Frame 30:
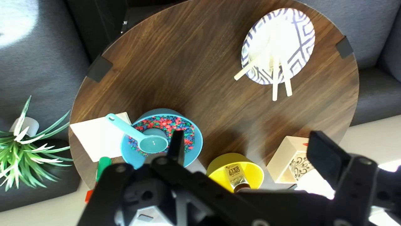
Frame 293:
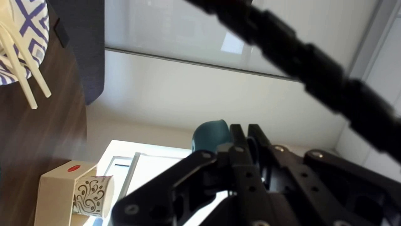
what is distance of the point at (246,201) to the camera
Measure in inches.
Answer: 3.1 inches.
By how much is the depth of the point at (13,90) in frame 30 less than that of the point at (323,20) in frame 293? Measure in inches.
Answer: 22.3 inches.
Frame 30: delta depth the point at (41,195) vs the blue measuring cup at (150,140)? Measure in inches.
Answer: 31.0 inches.
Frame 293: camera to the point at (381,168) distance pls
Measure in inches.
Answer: 63.6 inches.
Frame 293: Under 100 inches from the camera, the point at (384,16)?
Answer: Yes.
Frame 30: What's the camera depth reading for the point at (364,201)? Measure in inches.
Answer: 3.2 inches.
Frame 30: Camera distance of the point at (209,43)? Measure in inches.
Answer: 17.7 inches.
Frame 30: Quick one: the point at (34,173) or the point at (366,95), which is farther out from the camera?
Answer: The point at (366,95).
